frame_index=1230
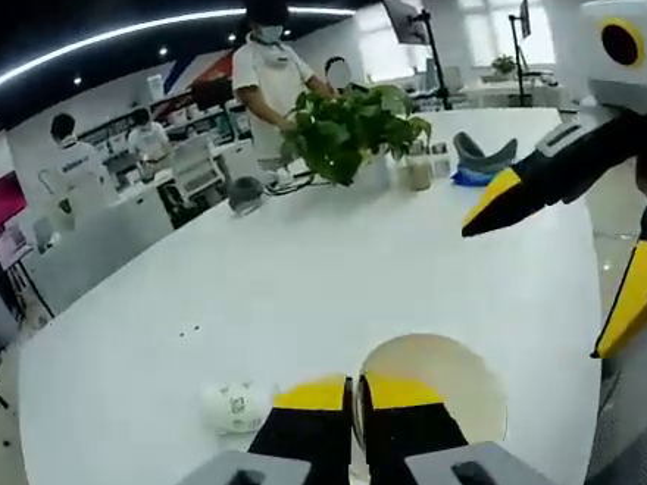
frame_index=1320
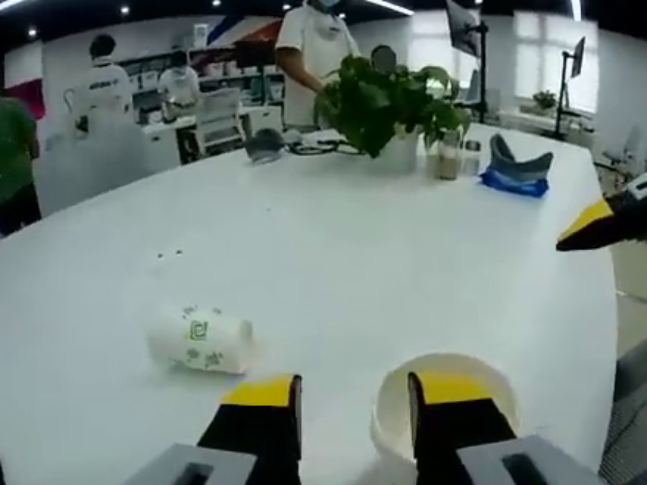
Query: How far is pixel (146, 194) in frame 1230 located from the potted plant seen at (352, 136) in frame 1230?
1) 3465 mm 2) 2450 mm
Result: 2)
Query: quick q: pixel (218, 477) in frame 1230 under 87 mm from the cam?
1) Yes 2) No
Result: 1)
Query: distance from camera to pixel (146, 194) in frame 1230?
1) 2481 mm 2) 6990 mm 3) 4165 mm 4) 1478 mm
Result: 1)
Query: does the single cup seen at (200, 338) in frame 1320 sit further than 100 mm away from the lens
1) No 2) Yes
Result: 2)
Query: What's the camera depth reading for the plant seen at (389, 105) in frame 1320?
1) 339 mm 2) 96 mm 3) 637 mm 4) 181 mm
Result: 3)
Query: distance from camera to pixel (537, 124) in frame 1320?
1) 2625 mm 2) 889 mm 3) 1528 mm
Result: 1)
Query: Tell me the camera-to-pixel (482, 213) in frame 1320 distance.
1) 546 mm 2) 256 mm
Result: 1)
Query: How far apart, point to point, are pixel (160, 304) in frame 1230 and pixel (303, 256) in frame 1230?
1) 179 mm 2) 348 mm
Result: 2)
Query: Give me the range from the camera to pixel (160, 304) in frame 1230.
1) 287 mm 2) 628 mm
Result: 2)
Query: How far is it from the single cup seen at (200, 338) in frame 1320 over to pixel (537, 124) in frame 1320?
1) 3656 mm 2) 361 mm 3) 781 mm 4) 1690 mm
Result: 1)
